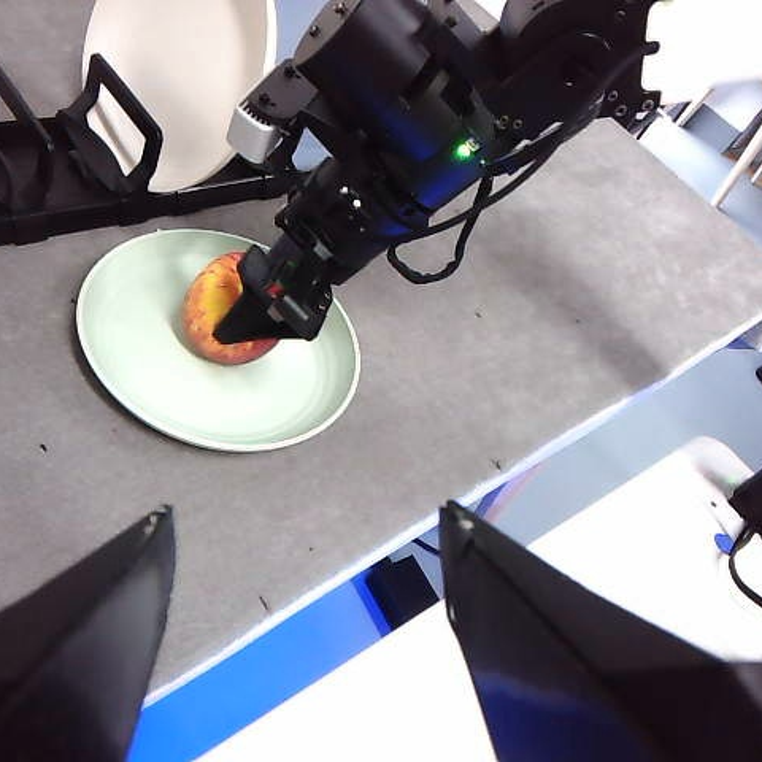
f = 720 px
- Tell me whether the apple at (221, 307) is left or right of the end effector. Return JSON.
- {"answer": "left"}
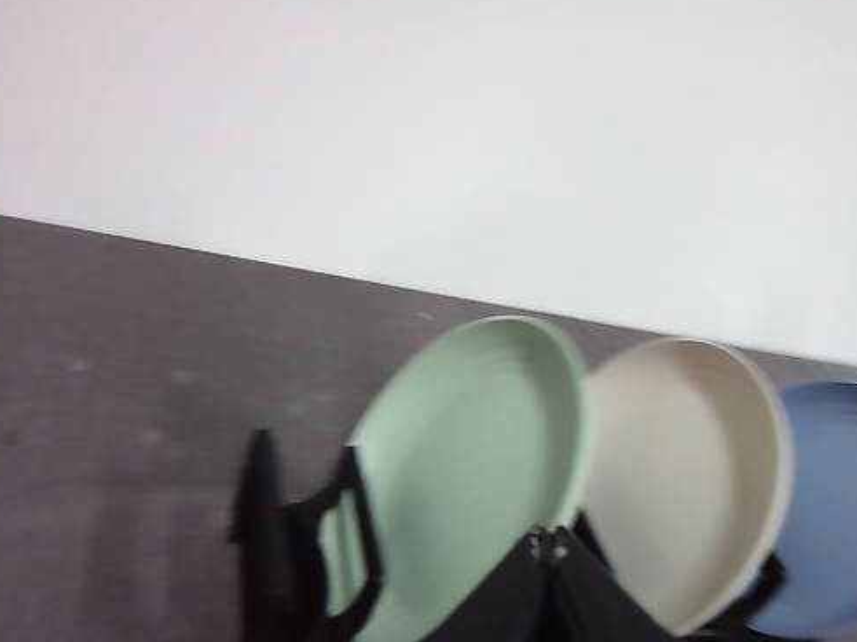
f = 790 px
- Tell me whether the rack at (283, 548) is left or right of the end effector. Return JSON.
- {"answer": "left"}
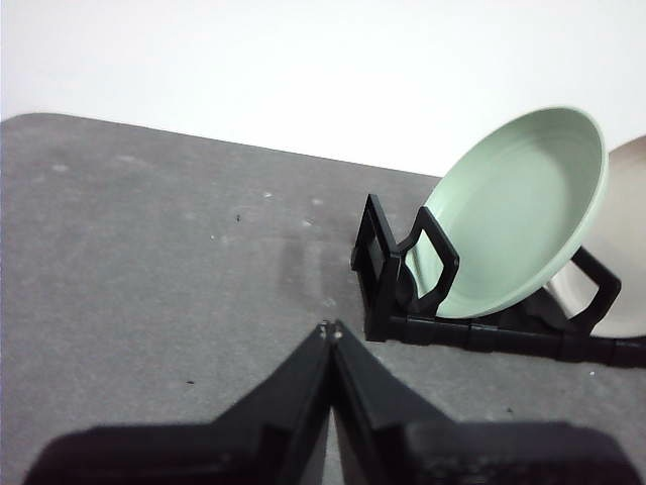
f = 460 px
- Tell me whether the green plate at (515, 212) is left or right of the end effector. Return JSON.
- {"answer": "right"}
